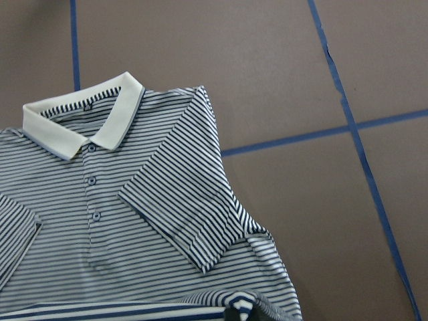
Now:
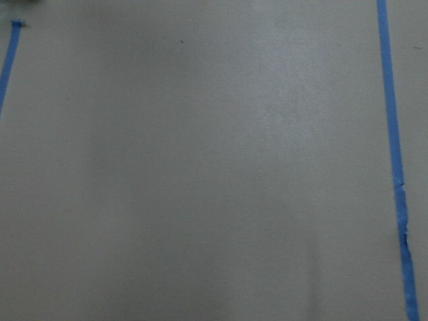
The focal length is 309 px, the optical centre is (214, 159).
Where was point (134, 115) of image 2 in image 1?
[158, 32]
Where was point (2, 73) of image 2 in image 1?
[70, 28]
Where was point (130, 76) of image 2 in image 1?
[149, 12]
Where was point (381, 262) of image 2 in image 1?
[320, 71]
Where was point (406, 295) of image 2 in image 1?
[338, 83]
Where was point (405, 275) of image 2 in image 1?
[335, 74]
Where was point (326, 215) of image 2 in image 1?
[283, 56]
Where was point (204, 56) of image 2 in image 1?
out of view
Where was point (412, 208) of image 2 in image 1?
[331, 41]
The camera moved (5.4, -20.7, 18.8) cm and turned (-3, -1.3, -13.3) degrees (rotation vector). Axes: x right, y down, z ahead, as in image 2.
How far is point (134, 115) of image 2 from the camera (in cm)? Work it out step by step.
Same point in image 1: (158, 32)
Lens distortion: small
Corrected for the turn = (158, 32) rotated by (3, 1.3, 13.3) degrees = (197, 4)
Shift in y = 4 − 115 = -111 px
Pixels from centre = 4 − 159 = -155 px
Depth = (focal length × move down − pixels from centre × move ahead) ÷ shift = (309 × (-20.7) − (-155) × 18.8) ÷ (-111) = (-6396.3 − (-2914)) ÷ (-111) = -3482.3 ÷ (-111) = 31.4 cm
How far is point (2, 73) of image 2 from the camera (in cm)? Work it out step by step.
Same point in image 1: (70, 28)
Lens distortion: small
Corrected for the turn = (70, 28) rotated by (3, 1.3, 13.3) degrees = (111, -20)
Shift in x = 111 − 2 = 109 px
Pixels from centre = 111 − 214 = -103 px
Depth = (focal length × move right − pixels from centre × move ahead) ÷ shift = (309 × 5.4 − (-103) × 18.8) ÷ 109 = (1668.6 − (-1936.4)) ÷ 109 = 3605 ÷ 109 = 33.1 cm
